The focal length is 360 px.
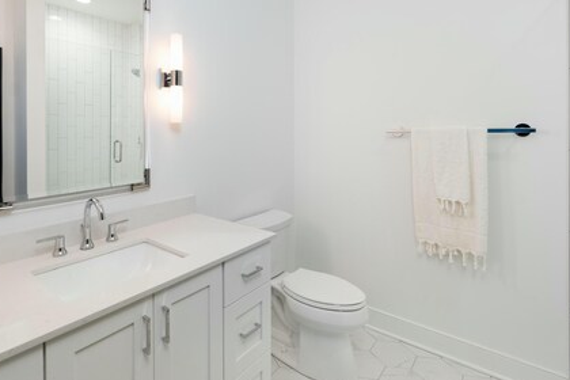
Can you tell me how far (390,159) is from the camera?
2314 millimetres

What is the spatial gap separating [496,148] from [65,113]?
205 centimetres

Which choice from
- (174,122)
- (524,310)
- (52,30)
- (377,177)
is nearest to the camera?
(52,30)

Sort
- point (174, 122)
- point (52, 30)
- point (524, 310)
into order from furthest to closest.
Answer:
point (524, 310) → point (174, 122) → point (52, 30)

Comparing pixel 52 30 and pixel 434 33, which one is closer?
pixel 52 30

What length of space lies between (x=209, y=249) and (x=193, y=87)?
3.03 ft

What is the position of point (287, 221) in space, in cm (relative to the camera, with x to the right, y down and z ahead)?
(0, 20, 231)

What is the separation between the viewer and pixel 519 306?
202 cm

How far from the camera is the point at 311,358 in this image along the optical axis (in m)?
1.95

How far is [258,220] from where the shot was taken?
2222 mm

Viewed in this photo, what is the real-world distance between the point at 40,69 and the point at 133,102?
39 centimetres

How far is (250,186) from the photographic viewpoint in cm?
227

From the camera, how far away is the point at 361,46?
2.36 metres

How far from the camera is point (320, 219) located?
8.61 feet

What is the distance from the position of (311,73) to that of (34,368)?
2.33 metres

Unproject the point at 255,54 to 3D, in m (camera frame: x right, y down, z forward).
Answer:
(-0.20, -0.86, 2.26)

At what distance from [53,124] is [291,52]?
5.94 ft

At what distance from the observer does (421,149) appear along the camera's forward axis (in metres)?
2.13

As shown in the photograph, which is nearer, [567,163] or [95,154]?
[95,154]

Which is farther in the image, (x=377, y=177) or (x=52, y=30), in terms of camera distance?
(x=377, y=177)

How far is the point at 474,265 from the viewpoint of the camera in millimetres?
2107

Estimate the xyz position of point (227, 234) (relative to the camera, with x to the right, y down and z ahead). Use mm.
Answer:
(-251, 184, 1506)

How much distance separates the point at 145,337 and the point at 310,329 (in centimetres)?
113
